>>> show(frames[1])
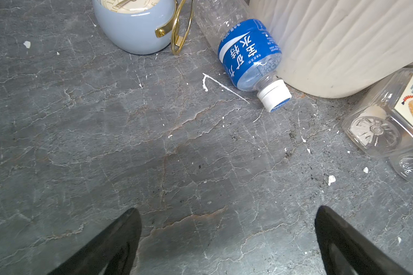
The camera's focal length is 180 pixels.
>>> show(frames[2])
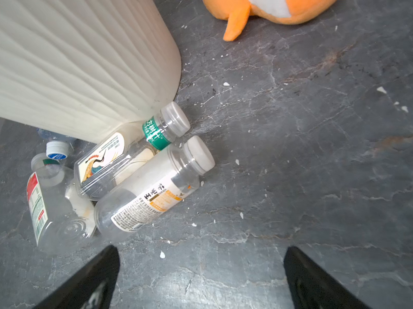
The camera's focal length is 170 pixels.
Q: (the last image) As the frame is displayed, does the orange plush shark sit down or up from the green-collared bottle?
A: up
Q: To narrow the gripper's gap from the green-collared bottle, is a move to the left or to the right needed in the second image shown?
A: left
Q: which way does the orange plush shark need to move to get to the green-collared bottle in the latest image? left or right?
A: left
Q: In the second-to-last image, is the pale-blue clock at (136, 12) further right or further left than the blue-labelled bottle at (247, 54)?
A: left
